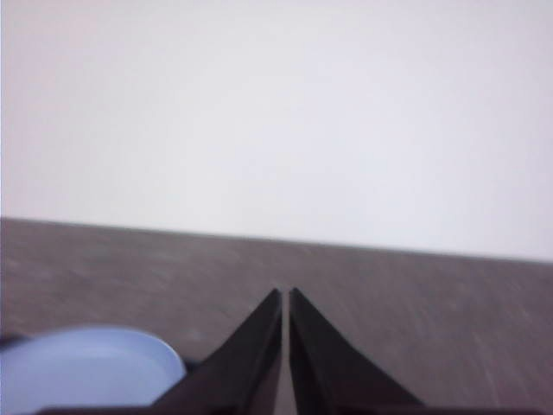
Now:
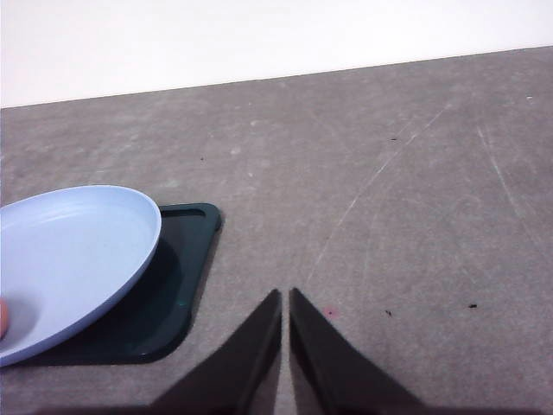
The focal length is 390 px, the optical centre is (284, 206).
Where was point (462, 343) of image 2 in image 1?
out of view
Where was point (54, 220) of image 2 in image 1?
[85, 356]
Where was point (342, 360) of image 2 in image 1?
on the gripper
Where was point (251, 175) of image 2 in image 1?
hidden
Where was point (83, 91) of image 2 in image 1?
[131, 222]
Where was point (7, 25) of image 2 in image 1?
[86, 160]
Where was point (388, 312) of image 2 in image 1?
out of view
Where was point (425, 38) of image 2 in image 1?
[435, 235]
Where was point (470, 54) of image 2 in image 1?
[474, 255]
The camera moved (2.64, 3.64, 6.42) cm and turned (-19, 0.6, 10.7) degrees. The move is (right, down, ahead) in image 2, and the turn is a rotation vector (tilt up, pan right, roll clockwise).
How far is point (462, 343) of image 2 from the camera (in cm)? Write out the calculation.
Same point in image 1: out of view, so can't triangulate
Estimated depth ≈ 22.9 cm
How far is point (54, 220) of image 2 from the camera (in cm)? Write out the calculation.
Same point in image 1: (85, 356)
Lens distortion: small
With the camera's turn undone = (85, 356) rotated by (19, -0.6, -10.7) degrees = (113, 252)
Disparity in x = 113 - 54 = 59 px
Pixels from centre = 113 - 284 = -171 px
Depth = (focal length · move right - pixels from centre · move ahead) / disparity = (390 · 2.64 - (-171) · 6.42) / 59 = (1029.6 - (-1097.82)) / 59 = 2127.42 / 59 = 36.1 cm
